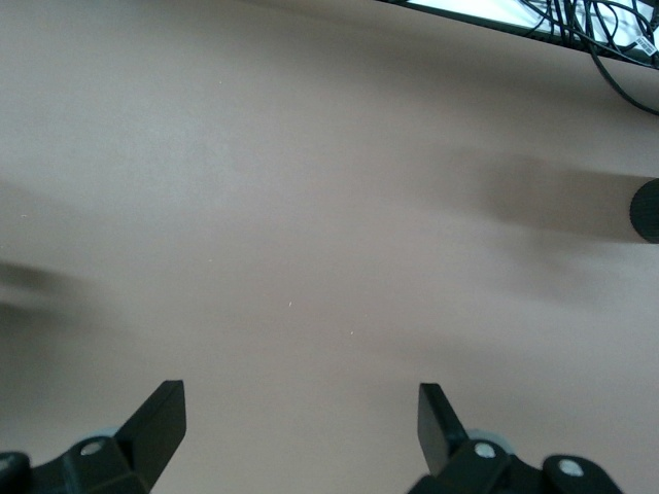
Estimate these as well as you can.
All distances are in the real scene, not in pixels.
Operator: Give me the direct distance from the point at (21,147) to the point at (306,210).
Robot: 42.0 cm
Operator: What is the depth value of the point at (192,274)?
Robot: 57.2 cm
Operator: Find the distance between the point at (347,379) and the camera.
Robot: 57.5 cm
